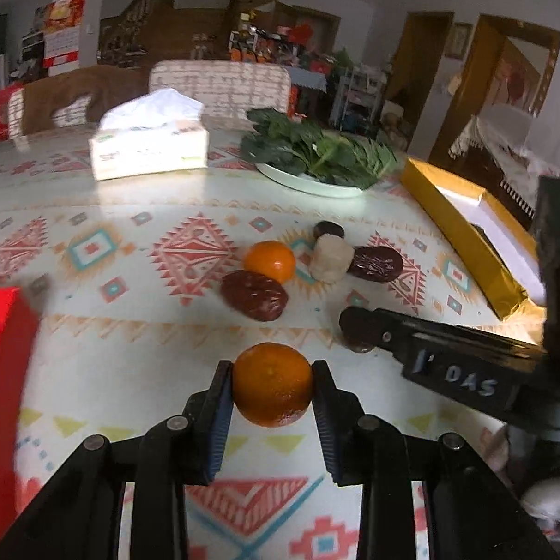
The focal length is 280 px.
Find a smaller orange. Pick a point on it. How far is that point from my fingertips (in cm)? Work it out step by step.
Where the fingertips would meet: pixel (272, 368), depth ≈ 13.1 cm
Smaller orange: pixel (273, 259), depth ≈ 18.8 cm
Forward = object depth - fingertip depth = 18.8 - 13.1 = 5.7 cm
Right of the fingertips ≈ 0.0 cm
Down from the fingertips ≈ -5.8 cm
Distance = √(forward² + right² + down²) = √(5.7² + 0.0² + (-5.8)²) = 8.1 cm
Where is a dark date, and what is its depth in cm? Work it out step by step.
Location: (255, 294)
Edge pixels: (221, 281), (284, 308)
Size in the image = √((284 - 221)² + (308 - 281)²) = 69 px
True size ≈ 4.4 cm
Depth = focal length × true size / size in the image = 280 × 4.4 / 69 = 17.9 cm
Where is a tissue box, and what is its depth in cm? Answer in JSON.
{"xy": [177, 144], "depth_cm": 28.0}
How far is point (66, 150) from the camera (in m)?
0.337
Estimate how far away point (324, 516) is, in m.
0.112
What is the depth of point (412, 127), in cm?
249.8
